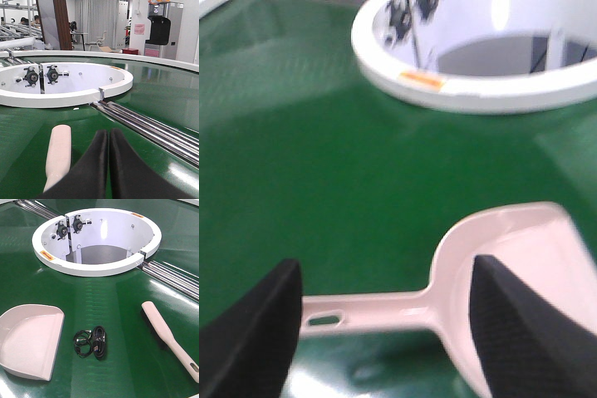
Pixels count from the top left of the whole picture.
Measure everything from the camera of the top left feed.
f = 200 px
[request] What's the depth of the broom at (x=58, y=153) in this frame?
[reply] 33.4 centimetres
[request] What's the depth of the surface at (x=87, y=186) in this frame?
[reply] 6.6 centimetres
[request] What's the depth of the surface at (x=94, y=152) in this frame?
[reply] 9.1 centimetres
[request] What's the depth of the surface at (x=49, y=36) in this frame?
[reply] 227.5 centimetres
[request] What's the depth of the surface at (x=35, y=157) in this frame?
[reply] 41.7 centimetres
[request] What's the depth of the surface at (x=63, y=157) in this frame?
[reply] 32.3 centimetres
